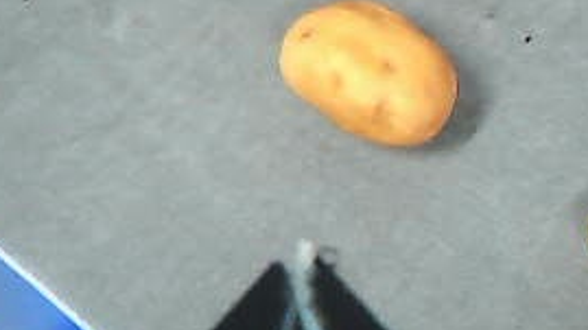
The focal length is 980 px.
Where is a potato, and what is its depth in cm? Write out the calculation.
Pixel: (355, 55)
Endpoints: (302, 16), (443, 127)
Size in the image = √((443 − 302)² + (127 − 16)²) = 179 px
Real size ≈ 8.8 cm
Depth = focal length × real size / size in the image = 980 × 8.8 / 179 = 48.2 cm
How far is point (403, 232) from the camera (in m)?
0.476
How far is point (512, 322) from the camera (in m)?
0.450
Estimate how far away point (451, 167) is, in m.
0.489
